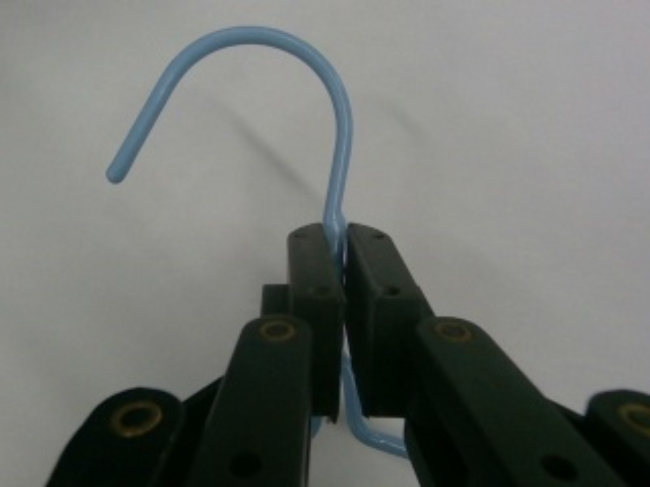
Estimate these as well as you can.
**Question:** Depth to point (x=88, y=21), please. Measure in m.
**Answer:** Around 0.164 m

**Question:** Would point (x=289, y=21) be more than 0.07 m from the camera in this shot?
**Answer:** Yes

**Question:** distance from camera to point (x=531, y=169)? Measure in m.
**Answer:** Around 0.159 m

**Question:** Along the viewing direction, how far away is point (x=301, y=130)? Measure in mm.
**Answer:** Around 158 mm

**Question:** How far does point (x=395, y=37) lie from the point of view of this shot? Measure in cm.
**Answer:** Around 16.9 cm

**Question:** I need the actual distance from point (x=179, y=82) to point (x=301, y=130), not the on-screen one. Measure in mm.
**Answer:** Around 50 mm

